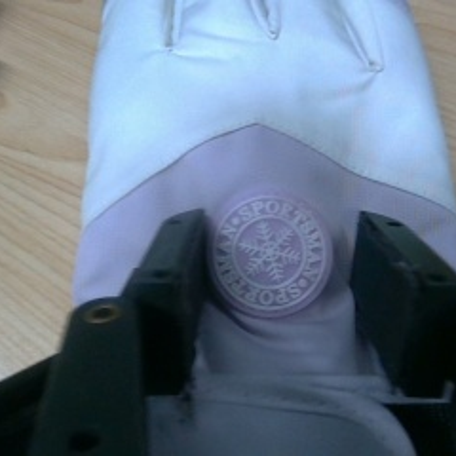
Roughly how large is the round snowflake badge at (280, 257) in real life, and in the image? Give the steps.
Actual size ≈ 2.6 cm
Endpoints: (211, 257), (331, 257)
Size in the image = 331 - 211 = 120 px
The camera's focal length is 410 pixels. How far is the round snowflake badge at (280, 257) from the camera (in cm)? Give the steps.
Distance from the camera = focal length * actual size / size in the image = 410 * 2.6 / 120 = 8.9 cm
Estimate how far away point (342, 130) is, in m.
0.103
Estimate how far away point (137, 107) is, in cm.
10.1
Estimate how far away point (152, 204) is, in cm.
9.5
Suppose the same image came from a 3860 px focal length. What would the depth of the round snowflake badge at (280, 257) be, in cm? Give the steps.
Distance from the camera = focal length * actual size / size in the image = 3860 * 2.6 / 120 = 83.6 cm
